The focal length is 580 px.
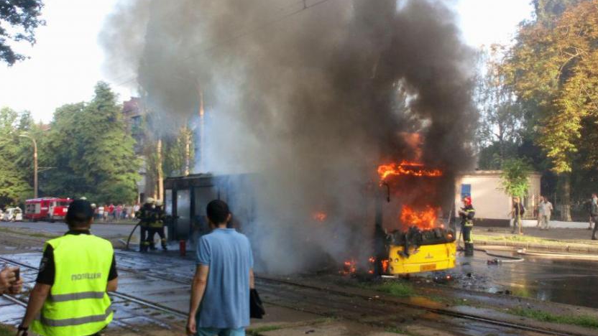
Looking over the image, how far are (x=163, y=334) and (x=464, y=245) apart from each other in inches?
409

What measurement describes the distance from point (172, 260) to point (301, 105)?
4.97 metres

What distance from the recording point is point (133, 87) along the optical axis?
793 inches

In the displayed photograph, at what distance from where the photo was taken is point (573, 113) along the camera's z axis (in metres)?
16.9

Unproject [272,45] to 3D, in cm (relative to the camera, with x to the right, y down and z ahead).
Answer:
(-67, -303, 1438)

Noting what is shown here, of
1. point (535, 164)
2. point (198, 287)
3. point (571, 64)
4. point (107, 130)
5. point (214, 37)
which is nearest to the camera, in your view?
point (198, 287)

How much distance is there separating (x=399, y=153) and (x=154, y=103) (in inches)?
436

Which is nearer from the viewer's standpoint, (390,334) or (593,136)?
(390,334)

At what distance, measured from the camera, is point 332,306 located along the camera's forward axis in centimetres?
823

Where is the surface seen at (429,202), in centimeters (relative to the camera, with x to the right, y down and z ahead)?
(245, 64, 1085)

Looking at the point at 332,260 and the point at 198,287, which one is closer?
the point at 198,287

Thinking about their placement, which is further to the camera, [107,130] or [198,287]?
[107,130]

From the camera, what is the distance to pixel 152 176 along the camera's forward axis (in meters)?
30.8

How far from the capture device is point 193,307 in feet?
12.9

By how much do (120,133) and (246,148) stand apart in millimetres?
35065

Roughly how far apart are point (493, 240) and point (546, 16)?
2423 cm

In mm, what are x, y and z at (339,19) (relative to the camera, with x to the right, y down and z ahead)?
(951, -3487, 13626)

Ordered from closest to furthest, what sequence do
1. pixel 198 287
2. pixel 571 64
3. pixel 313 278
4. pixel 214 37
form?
pixel 198 287, pixel 313 278, pixel 214 37, pixel 571 64

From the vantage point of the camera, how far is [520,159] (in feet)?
81.5

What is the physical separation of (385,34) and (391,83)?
3.80ft

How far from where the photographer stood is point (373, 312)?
25.3 feet

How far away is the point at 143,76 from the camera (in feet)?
58.4

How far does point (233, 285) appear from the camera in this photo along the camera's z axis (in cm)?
393
